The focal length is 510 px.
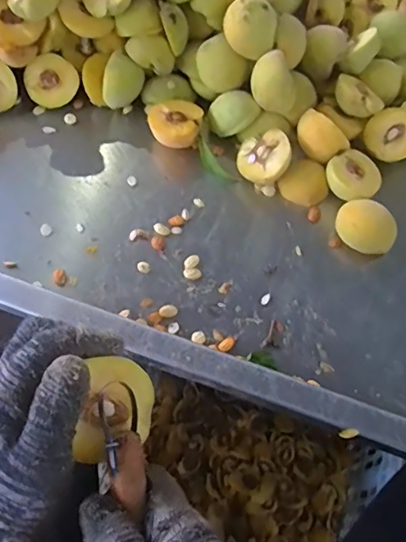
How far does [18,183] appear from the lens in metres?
0.577

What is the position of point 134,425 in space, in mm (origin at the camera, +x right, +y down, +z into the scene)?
(-40, 91, 294)

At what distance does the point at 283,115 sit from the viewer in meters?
0.578

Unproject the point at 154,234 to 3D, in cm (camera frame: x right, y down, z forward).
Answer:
(-5.1, -3.9, 54.0)

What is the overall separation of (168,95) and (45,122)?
156 millimetres

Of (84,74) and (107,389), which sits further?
(84,74)

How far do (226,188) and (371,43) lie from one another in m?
0.238

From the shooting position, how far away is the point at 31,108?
0.649 m

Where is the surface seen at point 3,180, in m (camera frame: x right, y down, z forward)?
(-0.227, -0.103, 0.585)

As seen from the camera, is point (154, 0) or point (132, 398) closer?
point (132, 398)

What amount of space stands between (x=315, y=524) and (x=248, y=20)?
0.646 meters

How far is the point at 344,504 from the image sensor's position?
0.699 meters

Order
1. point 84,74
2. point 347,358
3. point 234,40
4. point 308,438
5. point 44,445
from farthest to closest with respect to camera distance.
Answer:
point 308,438, point 84,74, point 234,40, point 347,358, point 44,445

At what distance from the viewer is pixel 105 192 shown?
57.8 centimetres

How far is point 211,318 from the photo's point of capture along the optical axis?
494 mm

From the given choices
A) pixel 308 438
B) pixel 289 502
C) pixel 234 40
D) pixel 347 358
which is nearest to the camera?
pixel 347 358

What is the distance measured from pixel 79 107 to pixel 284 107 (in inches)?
10.02

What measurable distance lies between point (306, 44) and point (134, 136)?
8.89 inches

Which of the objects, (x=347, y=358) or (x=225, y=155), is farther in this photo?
(x=225, y=155)

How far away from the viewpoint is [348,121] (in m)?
0.582

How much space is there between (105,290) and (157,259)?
62mm

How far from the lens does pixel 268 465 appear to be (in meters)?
0.749

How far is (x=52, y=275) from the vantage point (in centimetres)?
51.7
